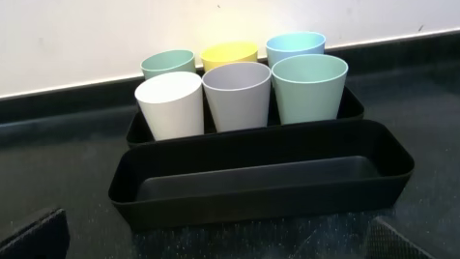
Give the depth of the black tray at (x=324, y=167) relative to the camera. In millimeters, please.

I'd estimate 324 mm.

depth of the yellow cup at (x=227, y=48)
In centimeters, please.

Approximately 43.9 cm.

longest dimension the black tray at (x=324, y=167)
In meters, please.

Probably 0.265 m.

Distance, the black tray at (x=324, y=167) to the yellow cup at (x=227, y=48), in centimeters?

About 21.3 cm.

